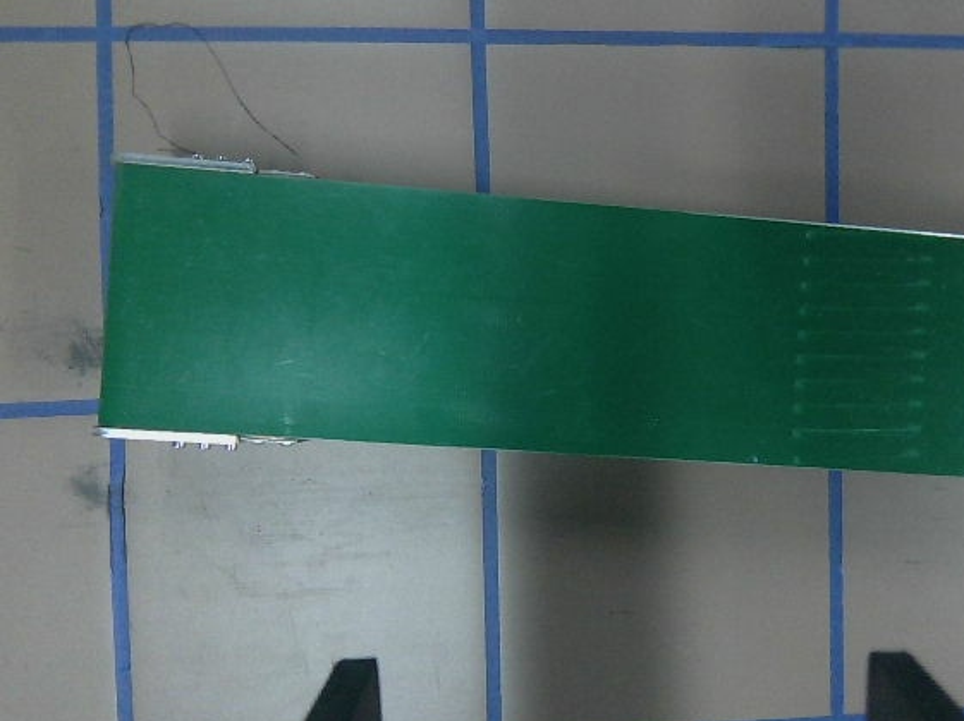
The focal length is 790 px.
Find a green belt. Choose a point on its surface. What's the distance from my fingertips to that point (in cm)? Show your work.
Where the fingertips would meet: at (616, 672), depth: about 16.0 cm
Green belt: at (299, 308), depth: about 45.8 cm
Ahead = object depth - fingertip depth = 45.8 - 16.0 = 29.8 cm
Right of the fingertips: about -16.0 cm
Down from the fingertips: about -10.2 cm
Total distance = sqrt(ahead^2 + right^2 + down^2) = sqrt(29.8^2 + (-16.0)^2 + (-10.2)^2) = 35.3 cm
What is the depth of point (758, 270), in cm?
48.2
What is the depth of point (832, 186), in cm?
55.6
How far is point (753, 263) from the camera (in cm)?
48.2
